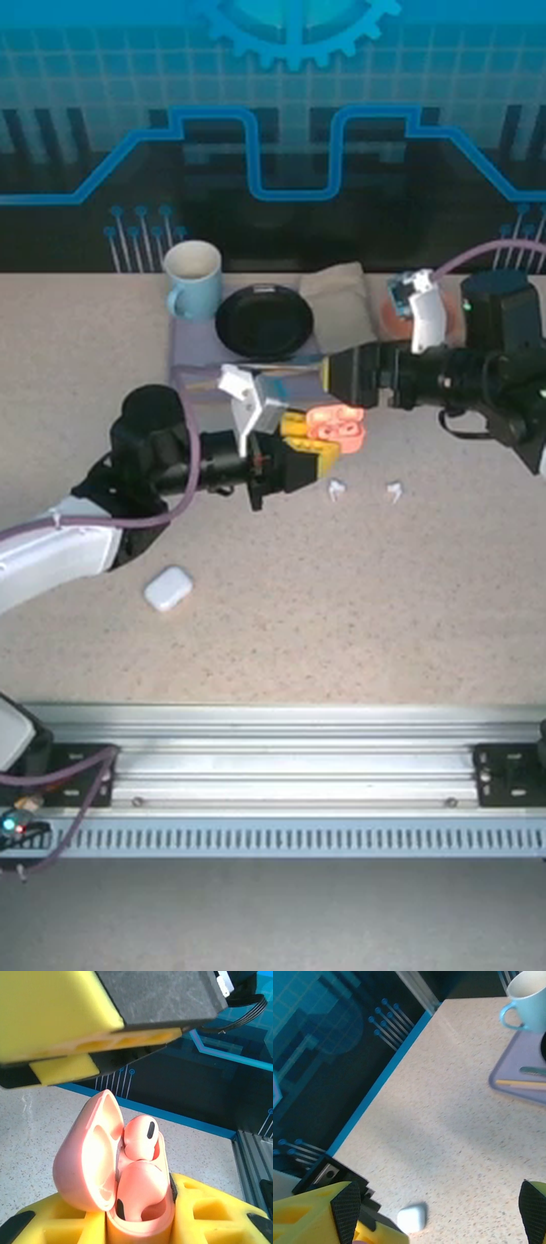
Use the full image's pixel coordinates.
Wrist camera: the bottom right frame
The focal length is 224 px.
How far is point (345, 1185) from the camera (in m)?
0.085
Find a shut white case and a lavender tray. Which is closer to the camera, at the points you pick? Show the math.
Shut white case: pixel (411, 1218), depth ≈ 40.9 cm
Lavender tray: pixel (517, 1061), depth ≈ 45.7 cm
Depths: 40.9 < 45.7
Answer: shut white case
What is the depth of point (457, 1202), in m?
0.392
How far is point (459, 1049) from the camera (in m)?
0.589
